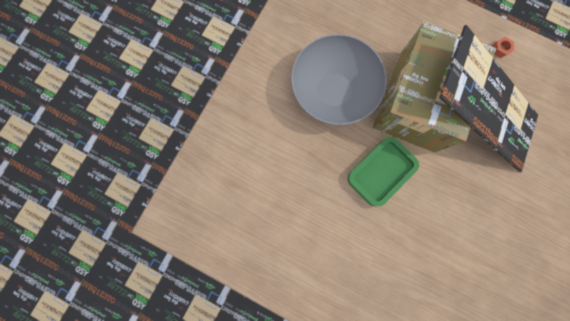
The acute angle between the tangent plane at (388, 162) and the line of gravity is 90°.
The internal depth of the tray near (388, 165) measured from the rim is 11 millimeters.
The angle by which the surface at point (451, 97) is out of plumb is 56°.
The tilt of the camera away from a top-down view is 9°.
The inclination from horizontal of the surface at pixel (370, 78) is 45°.
